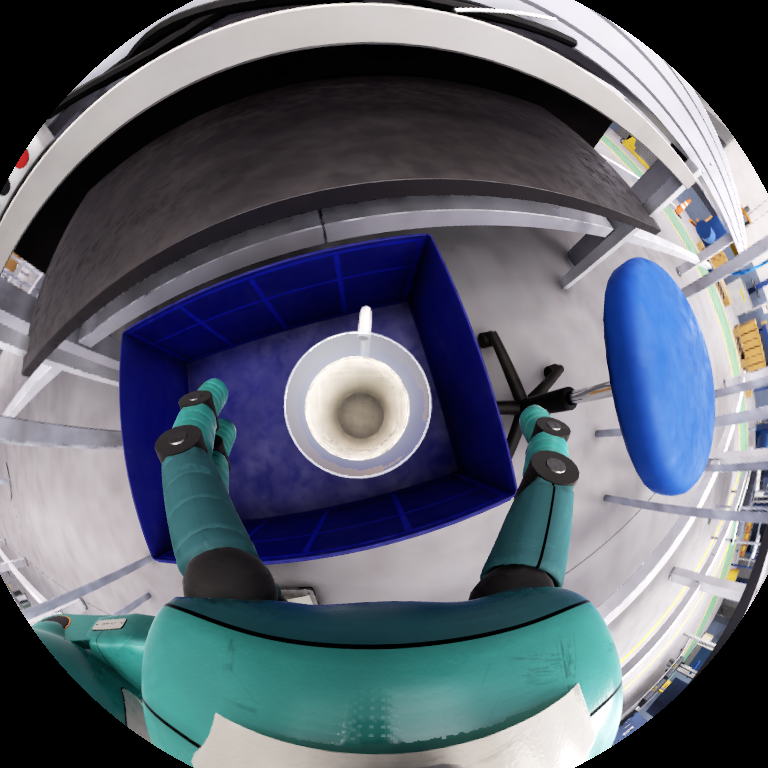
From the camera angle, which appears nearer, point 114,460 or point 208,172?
point 208,172

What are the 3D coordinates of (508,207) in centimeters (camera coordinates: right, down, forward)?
(31.9, -45.2, 50.0)

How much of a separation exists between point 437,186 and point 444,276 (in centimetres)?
14.1

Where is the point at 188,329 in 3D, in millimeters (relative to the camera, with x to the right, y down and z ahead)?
(-260, -72, 270)

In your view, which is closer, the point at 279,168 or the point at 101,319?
the point at 279,168

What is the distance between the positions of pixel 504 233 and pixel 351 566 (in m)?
1.29

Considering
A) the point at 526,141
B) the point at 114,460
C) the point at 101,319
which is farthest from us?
the point at 114,460

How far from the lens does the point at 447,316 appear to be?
26.8 centimetres

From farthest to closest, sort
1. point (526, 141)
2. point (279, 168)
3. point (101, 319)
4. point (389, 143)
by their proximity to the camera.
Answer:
point (101, 319), point (526, 141), point (389, 143), point (279, 168)

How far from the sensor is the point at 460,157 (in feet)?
0.85

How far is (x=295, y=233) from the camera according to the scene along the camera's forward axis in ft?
1.46

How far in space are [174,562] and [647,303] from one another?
22.67 inches

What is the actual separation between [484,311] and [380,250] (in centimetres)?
61.1

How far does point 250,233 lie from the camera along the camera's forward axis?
0.44 meters

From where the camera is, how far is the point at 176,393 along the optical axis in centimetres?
31.1

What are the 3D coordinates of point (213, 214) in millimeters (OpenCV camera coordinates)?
(-206, -205, 217)

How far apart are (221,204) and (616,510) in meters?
1.44

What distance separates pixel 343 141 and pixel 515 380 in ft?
2.10

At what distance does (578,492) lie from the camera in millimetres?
671

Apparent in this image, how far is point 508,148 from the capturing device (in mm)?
284

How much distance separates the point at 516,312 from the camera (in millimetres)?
774

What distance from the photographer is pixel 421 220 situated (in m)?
0.50

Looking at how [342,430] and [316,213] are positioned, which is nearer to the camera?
[342,430]
